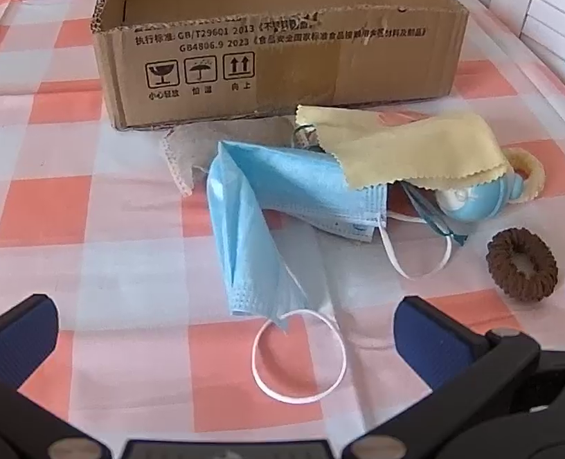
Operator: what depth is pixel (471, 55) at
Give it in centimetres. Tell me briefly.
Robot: 42.5 cm from the camera.
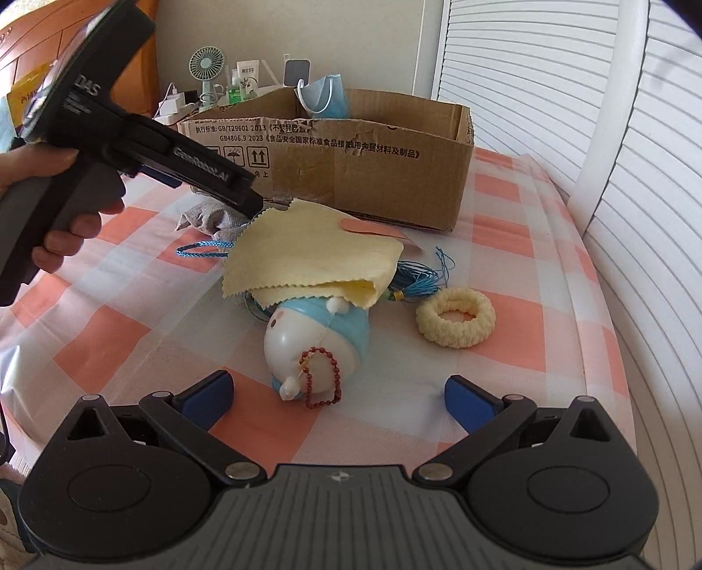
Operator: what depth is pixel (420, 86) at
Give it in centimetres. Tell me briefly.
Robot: 86.3 cm from the camera.
